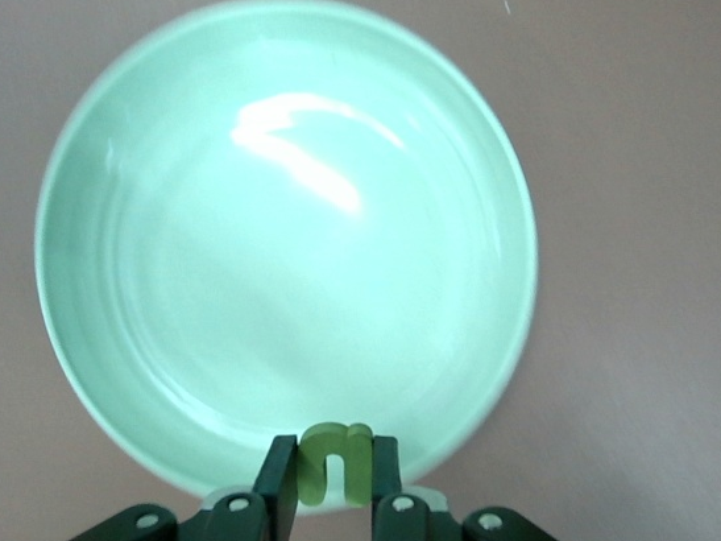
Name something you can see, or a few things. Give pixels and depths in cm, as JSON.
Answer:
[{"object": "green plate", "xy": [282, 260], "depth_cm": 22.3}]

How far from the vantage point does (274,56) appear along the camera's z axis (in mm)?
216

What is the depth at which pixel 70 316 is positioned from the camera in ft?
0.700

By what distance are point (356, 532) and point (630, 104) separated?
8.72 inches

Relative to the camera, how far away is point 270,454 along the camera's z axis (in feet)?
0.477

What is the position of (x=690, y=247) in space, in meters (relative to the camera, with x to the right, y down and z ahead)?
(0.141, -0.010, 0.215)

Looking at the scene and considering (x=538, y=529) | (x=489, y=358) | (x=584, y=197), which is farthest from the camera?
(x=584, y=197)

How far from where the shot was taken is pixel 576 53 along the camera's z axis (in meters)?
0.219

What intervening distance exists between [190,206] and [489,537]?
180 millimetres

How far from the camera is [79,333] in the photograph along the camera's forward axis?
0.214 metres

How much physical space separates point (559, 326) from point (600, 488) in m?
0.074

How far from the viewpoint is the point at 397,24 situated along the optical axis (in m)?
0.224

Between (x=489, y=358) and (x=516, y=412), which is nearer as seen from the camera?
(x=489, y=358)

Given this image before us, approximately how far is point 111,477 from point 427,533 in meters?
0.187

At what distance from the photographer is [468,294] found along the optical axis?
8.38 inches

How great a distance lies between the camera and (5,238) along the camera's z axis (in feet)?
0.774

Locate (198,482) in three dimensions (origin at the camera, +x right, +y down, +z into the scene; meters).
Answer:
(-0.066, 0.086, 0.203)

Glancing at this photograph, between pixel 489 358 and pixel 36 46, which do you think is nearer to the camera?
pixel 489 358
